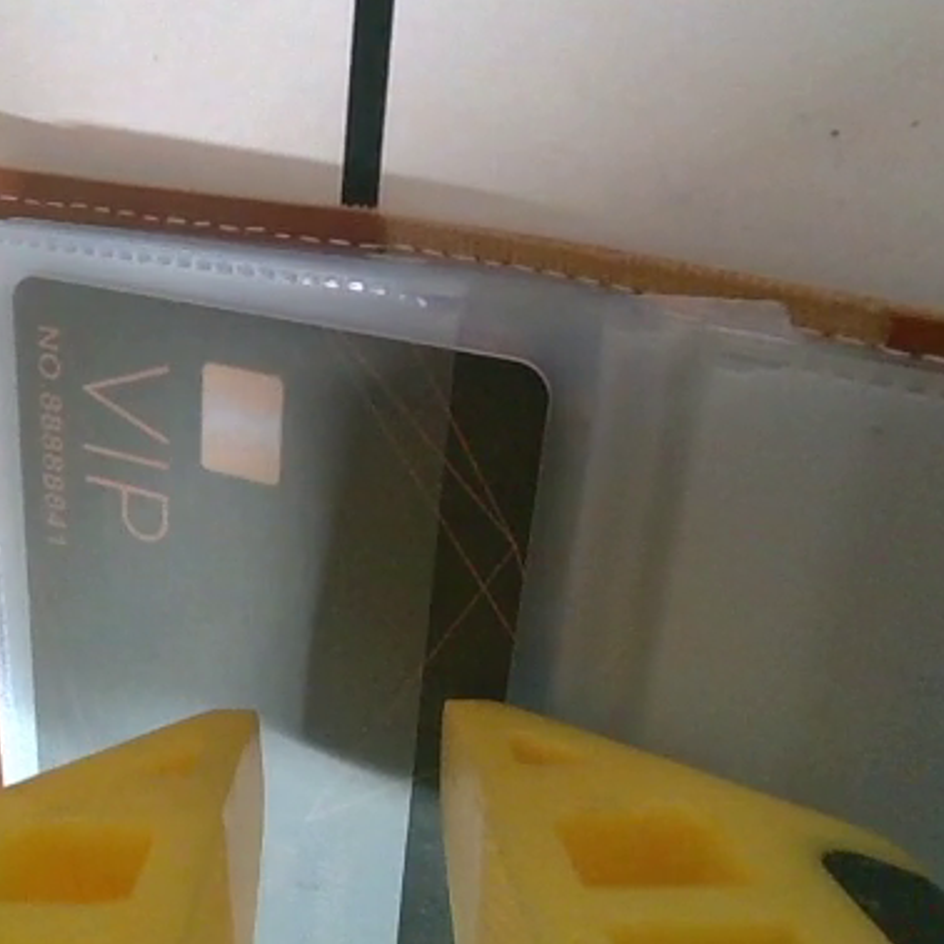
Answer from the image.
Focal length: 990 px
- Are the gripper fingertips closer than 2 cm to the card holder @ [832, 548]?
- Nope.
